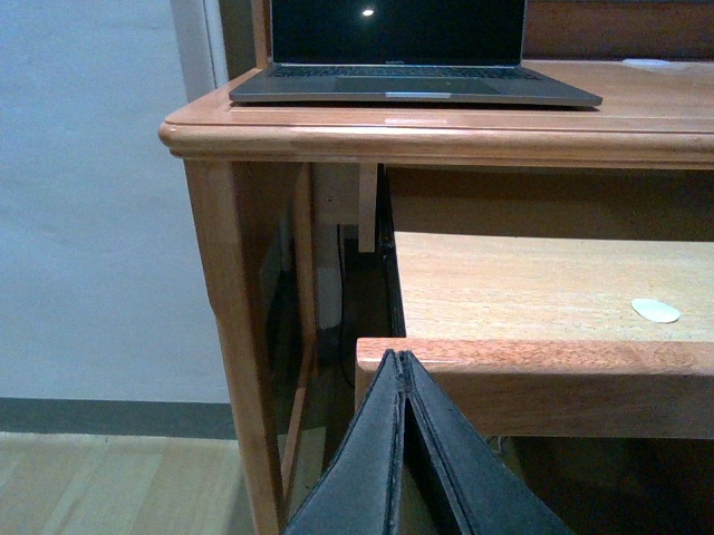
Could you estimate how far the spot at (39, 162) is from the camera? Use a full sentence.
The image puts the spot at (39, 162) at a depth of 61.2 centimeters.
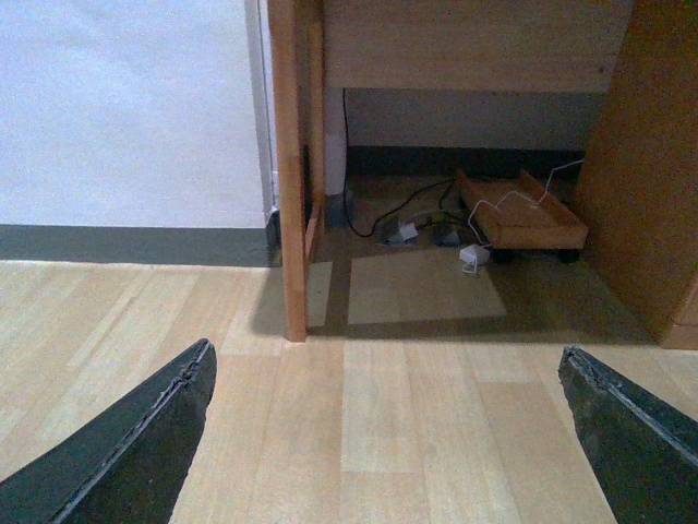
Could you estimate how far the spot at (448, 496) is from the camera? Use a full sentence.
The image puts the spot at (448, 496) at a depth of 59.3 centimeters.
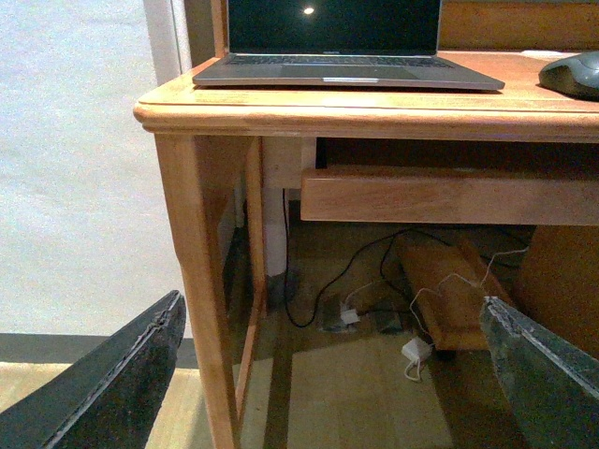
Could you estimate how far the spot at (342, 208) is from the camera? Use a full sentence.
The image puts the spot at (342, 208) at a depth of 34.0 centimeters.
